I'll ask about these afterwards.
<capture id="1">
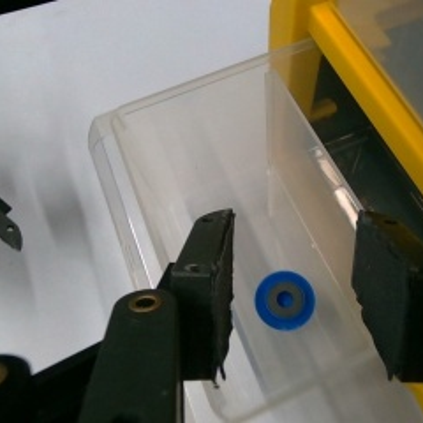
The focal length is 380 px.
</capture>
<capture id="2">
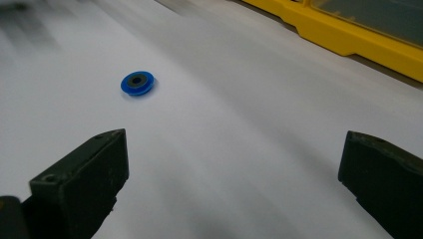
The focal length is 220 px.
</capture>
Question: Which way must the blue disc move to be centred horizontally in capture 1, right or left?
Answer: left

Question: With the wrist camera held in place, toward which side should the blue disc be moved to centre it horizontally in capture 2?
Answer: right

